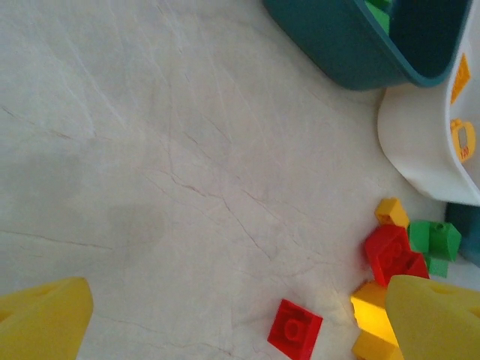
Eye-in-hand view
Input: When the red lego at pixel column 295, row 328 is moved to the green lego at pixel column 445, row 238, does it go right or left in the photo?
Output: right
Input: Please identify whether the white container at pixel column 415, row 115 or the green brick at pixel column 418, row 229 is closer to the gripper's fingertips.
Output: the white container
Input: To end up at the green lego at pixel column 445, row 238, does the red lego at pixel column 295, row 328 have to move farther from the camera or closer to it?
Output: farther
Input: To get the red lego at pixel column 295, row 328 to the white container at pixel column 415, row 115, which way does it have to go in the frame: down or up?
Output: up
Input: Down or up in the picture: which way must the green lego at pixel column 445, row 238 go to end up at the white container at pixel column 415, row 115?
Output: up
